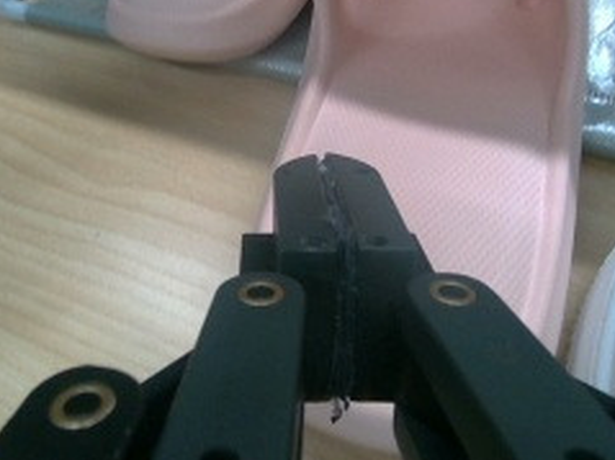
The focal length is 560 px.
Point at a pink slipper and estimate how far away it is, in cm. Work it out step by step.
Pixel: (443, 80)
Endpoints: (303, 85), (580, 108)
Size in the image = sqrt((580 - 303)^2 + (108 - 85)^2) = 278 px
Physical size ≈ 8.7 cm
Distance from the camera = focal length * physical size / size in the image = 560 * 8.7 / 278 = 17.5 cm
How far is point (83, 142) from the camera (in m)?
0.250
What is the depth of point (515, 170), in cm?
15.8
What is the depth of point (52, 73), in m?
0.281
